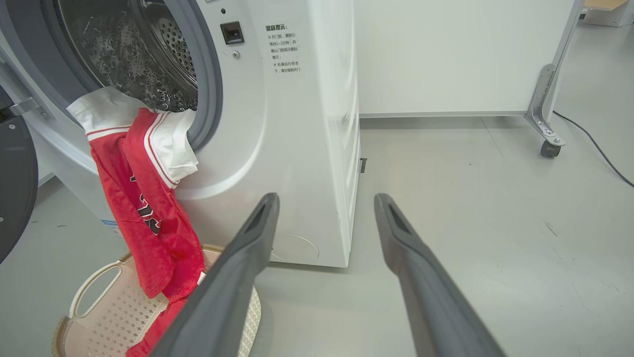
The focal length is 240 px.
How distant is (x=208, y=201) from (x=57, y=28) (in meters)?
0.348

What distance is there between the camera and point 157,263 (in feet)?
1.404

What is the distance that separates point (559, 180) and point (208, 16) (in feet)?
2.762

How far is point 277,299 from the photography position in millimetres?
527

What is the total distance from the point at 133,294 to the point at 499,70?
3.738 ft

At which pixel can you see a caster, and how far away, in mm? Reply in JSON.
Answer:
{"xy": [547, 146], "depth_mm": 640}

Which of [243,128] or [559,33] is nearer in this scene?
[243,128]

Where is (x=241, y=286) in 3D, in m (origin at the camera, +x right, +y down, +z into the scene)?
(-0.021, 0.026, 0.072)

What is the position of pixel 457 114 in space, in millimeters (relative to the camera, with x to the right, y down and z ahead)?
(521, -301, 849)

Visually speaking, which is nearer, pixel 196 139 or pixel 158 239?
pixel 196 139

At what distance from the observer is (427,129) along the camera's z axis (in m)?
0.936

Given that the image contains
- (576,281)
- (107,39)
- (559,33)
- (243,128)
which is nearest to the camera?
(243,128)

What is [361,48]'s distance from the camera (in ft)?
2.556

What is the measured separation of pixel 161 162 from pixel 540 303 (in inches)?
26.55

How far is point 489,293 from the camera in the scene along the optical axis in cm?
43.4

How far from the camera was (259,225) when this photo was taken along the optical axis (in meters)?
0.092

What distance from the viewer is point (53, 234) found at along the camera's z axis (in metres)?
0.788

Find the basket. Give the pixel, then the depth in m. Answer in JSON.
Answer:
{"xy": [104, 307], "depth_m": 0.415}

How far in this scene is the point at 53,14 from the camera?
33.3 centimetres

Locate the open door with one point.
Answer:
(15, 189)
